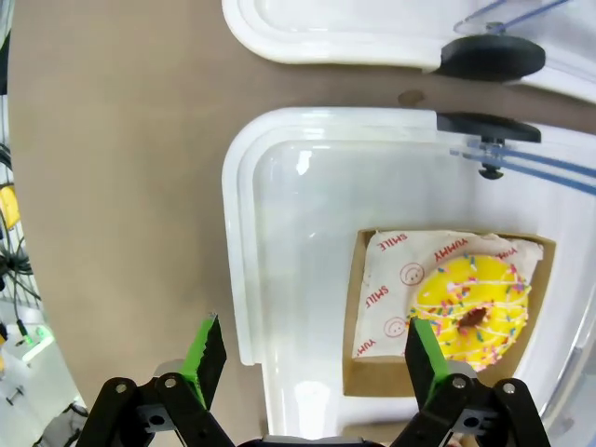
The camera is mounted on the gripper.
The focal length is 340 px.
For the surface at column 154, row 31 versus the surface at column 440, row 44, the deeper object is the surface at column 154, row 31.
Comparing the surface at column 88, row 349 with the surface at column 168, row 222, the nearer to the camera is the surface at column 168, row 222.
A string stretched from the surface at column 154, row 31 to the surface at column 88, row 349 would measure 32cm.
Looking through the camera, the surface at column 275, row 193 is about 22cm away.
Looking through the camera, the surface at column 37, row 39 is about 20cm away.
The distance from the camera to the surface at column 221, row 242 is 24cm.
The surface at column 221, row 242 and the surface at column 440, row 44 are 20cm apart.
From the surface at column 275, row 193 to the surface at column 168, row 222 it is 9cm.
